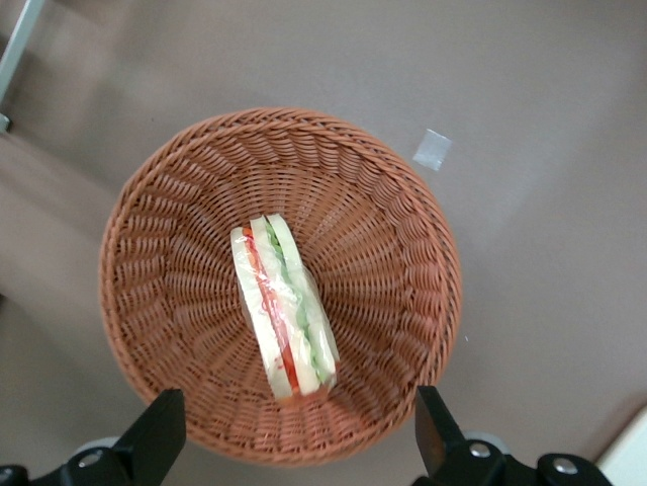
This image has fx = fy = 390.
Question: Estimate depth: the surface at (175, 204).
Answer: Roughly 34.1 cm.

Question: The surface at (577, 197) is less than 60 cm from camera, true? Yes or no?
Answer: Yes.

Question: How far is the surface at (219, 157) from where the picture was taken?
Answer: Roughly 32.2 cm.

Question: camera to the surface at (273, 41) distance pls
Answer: The depth is 34.1 cm.

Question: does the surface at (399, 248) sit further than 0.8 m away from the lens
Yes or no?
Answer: No.

